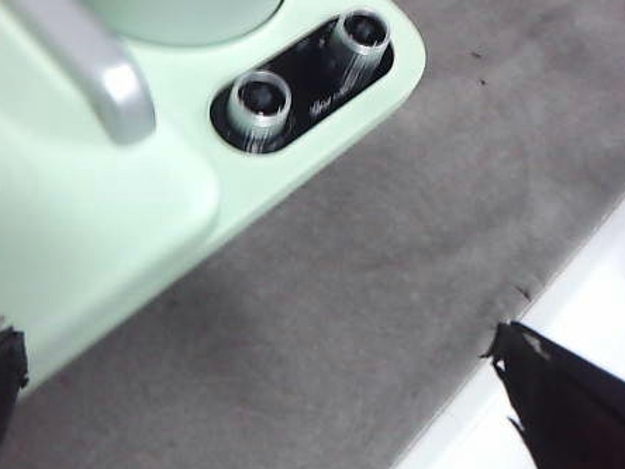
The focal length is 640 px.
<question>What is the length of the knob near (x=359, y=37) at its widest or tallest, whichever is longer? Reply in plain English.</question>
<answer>In the real world, the longest dimension of the knob near (x=359, y=37) is about 5.1 cm.</answer>
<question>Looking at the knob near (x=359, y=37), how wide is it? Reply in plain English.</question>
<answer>Side to side, the width of the knob near (x=359, y=37) is about 3.2 cm.</answer>
